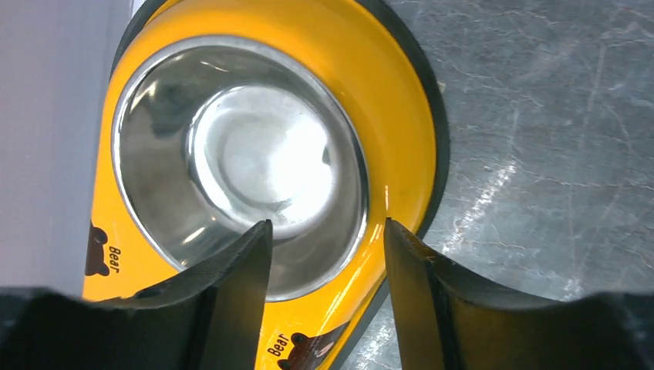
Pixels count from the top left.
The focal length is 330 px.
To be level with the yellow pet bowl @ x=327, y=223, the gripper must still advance 15 millimeters.
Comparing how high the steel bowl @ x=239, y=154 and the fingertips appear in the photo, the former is higher.
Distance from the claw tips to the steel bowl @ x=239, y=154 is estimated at 80 millimeters.
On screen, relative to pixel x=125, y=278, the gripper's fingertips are higher.
